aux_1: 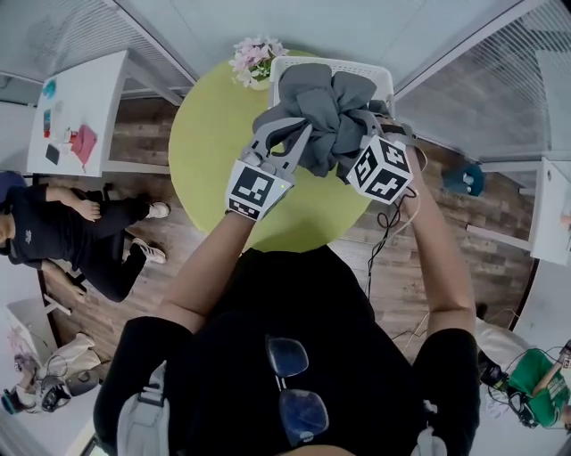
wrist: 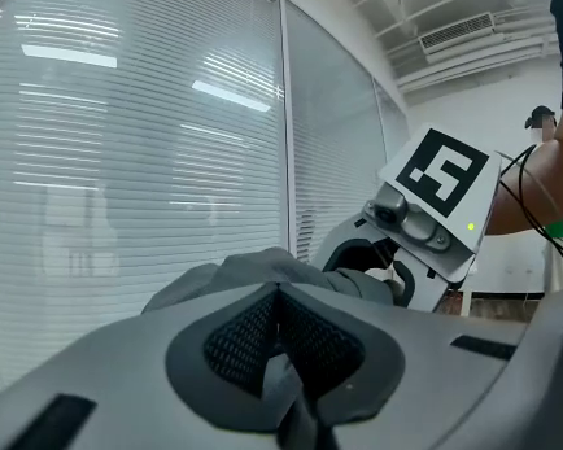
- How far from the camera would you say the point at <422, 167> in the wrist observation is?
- 0.126 metres.
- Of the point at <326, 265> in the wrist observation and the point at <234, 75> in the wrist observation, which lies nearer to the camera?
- The point at <326, 265> in the wrist observation.
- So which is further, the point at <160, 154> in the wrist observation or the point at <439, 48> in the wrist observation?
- The point at <439, 48> in the wrist observation.
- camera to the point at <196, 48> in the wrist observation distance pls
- 0.420 metres.
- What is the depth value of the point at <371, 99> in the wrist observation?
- 1.215 metres.
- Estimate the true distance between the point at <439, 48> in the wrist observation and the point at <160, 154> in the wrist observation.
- 2.750 metres.
